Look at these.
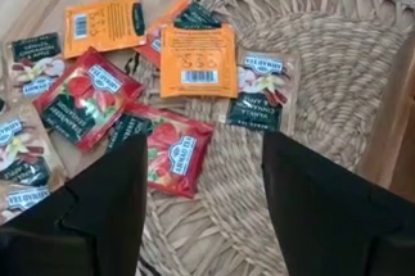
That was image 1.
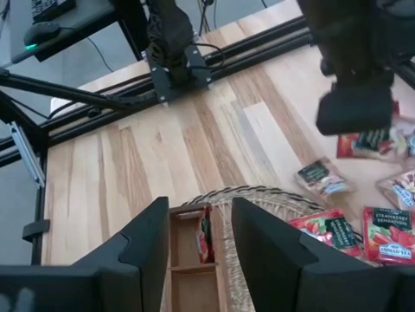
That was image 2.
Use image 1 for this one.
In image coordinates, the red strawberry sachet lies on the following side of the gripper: left.
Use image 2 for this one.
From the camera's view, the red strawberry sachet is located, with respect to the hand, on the right.
